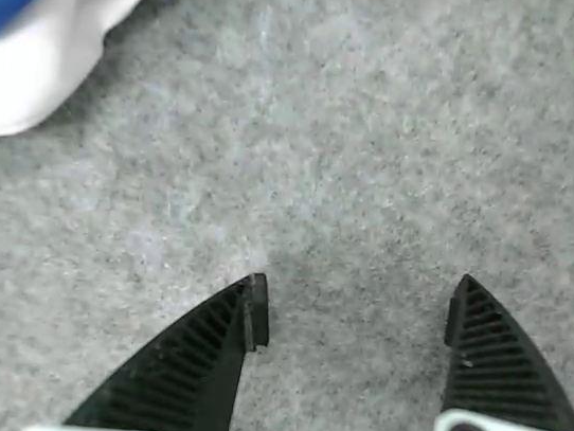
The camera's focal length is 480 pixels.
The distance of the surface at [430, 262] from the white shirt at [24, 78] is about 4.3 inches.
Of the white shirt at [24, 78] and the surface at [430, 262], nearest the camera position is the white shirt at [24, 78].
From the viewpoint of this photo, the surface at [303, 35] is 4.8 inches away.
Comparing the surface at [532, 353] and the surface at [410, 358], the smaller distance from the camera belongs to the surface at [532, 353].
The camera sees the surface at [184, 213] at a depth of 5.1 inches.
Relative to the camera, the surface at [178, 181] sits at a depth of 5.0 inches.
